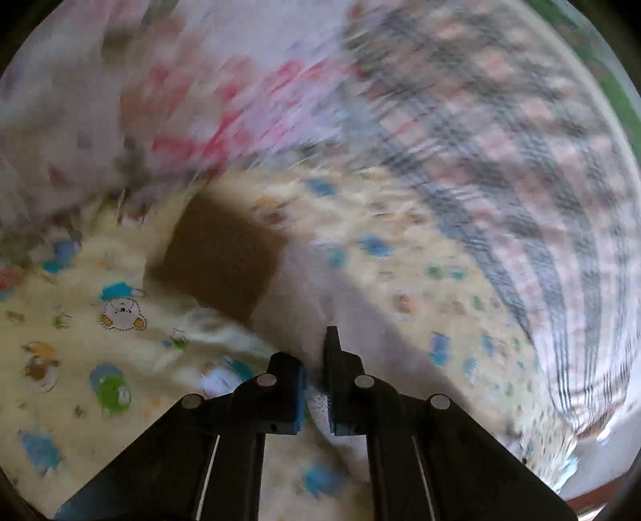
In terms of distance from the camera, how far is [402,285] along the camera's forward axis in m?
0.22

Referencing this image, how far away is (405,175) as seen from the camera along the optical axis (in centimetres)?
28.8

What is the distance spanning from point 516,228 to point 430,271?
147mm

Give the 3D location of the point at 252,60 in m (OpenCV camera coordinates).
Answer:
(-0.041, -0.138, 0.116)

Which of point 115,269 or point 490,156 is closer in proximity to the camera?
point 115,269

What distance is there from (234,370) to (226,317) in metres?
0.03

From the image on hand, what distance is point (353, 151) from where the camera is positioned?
0.27m

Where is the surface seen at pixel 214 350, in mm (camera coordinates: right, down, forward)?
(-57, 46, 127)

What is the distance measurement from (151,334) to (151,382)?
2.7 cm

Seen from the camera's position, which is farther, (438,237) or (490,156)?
(438,237)

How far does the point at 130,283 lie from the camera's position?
0.12 meters

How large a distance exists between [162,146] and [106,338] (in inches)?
4.52

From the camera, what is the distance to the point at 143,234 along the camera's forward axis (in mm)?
130

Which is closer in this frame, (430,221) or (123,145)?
(123,145)

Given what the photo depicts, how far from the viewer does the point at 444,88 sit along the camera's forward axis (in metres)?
0.20

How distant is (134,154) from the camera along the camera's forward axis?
10.4cm

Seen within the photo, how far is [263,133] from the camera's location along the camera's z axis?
0.16 metres
